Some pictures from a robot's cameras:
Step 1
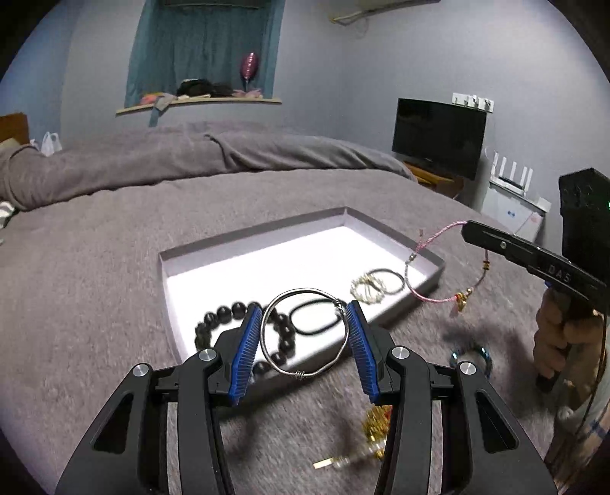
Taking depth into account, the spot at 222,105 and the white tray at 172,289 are 2.185 m apart.
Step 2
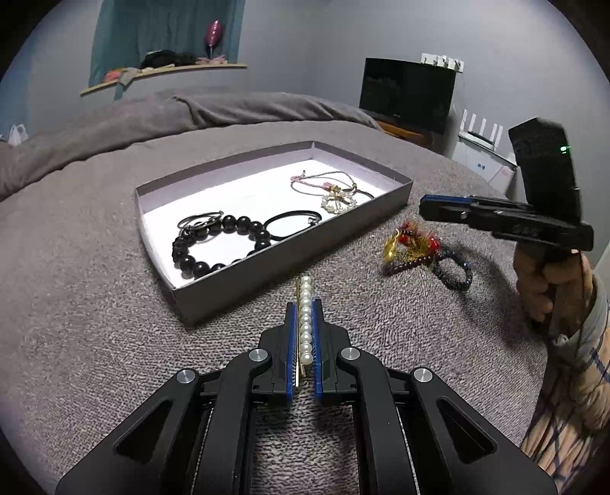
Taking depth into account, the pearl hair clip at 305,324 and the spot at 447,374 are 0.110 m apart.
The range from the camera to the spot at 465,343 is 0.145 m.
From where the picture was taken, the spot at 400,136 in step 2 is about 1.205 m away.
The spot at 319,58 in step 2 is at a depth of 1.810 m.
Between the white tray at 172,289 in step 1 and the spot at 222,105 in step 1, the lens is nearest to the white tray at 172,289 in step 1.
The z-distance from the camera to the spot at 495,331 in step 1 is 0.202 m.
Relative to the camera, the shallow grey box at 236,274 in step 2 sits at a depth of 0.134 m.
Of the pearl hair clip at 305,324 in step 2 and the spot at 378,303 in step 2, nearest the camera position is the pearl hair clip at 305,324 in step 2.
